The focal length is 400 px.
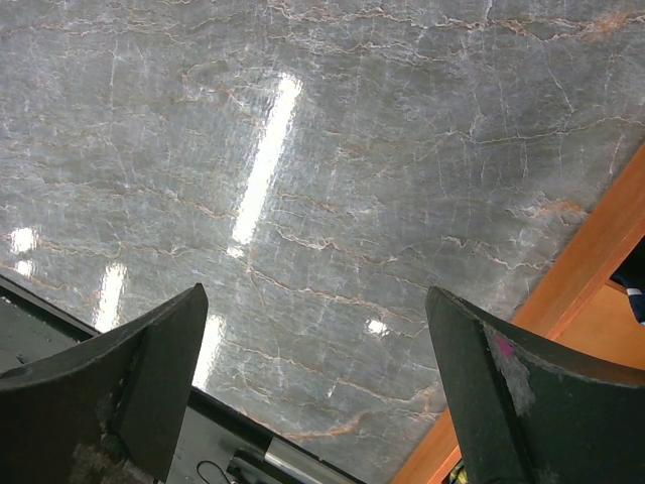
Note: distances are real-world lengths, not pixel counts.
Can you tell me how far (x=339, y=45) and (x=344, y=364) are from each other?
0.753ft

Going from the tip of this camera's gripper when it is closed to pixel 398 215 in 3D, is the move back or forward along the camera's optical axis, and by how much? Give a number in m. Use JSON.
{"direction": "forward", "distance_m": 0.118}

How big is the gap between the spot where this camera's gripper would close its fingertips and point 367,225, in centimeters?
13.4

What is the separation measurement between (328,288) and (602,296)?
178 mm

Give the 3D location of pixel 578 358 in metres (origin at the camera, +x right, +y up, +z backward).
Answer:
(0.054, -0.024, -0.082)

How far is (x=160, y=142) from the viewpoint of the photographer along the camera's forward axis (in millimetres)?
301

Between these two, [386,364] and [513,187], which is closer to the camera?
[513,187]

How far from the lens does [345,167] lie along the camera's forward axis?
0.27 meters

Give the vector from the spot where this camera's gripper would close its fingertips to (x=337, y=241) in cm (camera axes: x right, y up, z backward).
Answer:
(1.4, 2.2, -13.5)

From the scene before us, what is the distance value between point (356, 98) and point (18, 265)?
1.193ft

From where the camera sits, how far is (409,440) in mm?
315

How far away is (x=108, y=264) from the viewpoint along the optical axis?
35.0cm

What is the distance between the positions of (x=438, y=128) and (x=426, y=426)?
224 mm

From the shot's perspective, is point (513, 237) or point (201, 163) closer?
point (513, 237)

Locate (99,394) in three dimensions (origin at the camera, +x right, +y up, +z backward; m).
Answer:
(-0.044, -0.030, -0.078)

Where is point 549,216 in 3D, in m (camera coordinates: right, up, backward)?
(0.141, 0.016, -0.241)

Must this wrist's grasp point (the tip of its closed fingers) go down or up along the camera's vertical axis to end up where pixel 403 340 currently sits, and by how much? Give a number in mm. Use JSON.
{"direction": "down", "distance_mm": 51}

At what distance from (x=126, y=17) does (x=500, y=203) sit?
0.29m

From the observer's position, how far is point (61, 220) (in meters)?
0.35

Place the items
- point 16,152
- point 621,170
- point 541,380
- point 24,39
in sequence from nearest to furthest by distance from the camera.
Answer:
point 541,380 → point 621,170 → point 24,39 → point 16,152

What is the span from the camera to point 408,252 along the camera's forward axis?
27.2cm

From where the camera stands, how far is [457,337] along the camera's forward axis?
118 mm

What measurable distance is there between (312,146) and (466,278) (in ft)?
0.45

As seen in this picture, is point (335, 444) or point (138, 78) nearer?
point (138, 78)

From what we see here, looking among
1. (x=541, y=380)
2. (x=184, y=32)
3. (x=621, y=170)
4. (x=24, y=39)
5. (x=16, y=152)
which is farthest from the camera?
(x=16, y=152)

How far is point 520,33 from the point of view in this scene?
219mm

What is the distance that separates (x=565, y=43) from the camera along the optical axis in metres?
0.21
